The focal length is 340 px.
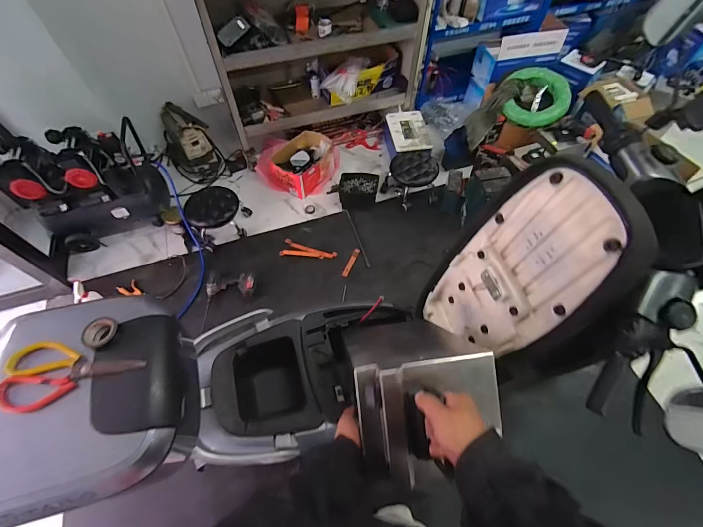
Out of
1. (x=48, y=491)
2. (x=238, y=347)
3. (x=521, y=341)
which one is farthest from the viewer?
(x=238, y=347)

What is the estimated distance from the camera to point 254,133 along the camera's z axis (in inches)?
76.87

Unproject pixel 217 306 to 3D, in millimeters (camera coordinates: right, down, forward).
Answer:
(-639, 205, 1622)

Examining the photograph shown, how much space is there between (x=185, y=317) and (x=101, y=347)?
1.040 m

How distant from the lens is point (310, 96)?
7.029ft

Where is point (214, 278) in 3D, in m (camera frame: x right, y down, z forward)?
(-0.670, 0.071, 1.656)

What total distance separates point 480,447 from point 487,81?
2180mm

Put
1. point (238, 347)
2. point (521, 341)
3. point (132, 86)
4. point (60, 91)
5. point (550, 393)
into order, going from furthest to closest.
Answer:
point (132, 86) > point (60, 91) > point (550, 393) > point (238, 347) > point (521, 341)

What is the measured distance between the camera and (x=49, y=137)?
5.027 feet

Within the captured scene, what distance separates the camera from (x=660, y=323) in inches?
22.28

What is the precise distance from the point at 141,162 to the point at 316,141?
92.5 centimetres

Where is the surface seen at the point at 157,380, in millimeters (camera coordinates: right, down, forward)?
(-320, 193, 562)

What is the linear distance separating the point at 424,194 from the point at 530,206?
129.8 centimetres

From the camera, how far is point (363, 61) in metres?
1.871

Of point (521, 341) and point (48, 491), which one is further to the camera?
point (521, 341)

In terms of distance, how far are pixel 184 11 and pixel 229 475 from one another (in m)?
2.160

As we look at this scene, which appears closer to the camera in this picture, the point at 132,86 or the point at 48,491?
the point at 48,491

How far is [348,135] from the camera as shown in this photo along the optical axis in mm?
2205

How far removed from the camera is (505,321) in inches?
29.31

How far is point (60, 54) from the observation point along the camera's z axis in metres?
1.539

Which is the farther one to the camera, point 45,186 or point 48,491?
point 45,186

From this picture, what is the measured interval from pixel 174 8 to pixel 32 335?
5.808 ft

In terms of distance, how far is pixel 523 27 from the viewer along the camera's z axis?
80.17 inches
